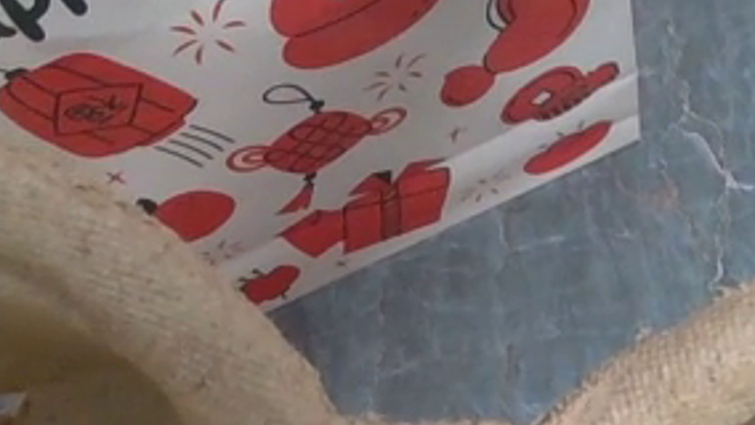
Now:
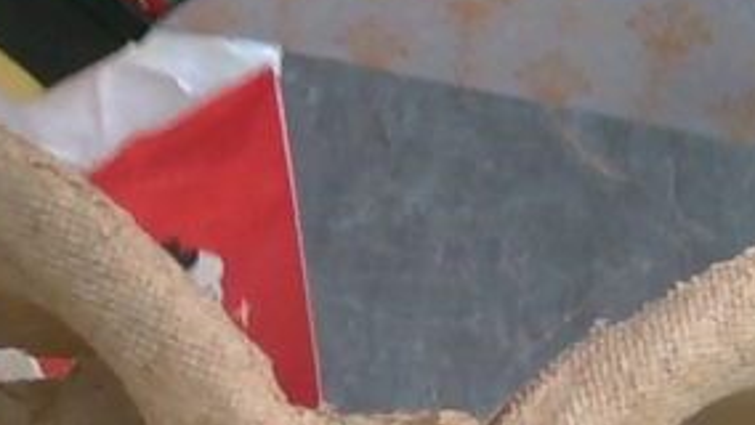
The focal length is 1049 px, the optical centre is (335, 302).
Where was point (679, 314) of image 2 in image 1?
moved
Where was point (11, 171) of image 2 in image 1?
moved
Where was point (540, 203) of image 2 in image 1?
out of view
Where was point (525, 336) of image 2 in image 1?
out of view
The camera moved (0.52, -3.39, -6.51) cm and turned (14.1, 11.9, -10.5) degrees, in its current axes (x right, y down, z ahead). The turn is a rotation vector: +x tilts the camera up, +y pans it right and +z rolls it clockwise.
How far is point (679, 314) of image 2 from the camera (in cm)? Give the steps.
Same point in image 1: it moved, so can't triangulate
Depth ≈ 7.2 cm
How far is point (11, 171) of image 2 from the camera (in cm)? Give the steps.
Same point in image 1: it moved, so can't triangulate
Depth ≈ 7.0 cm
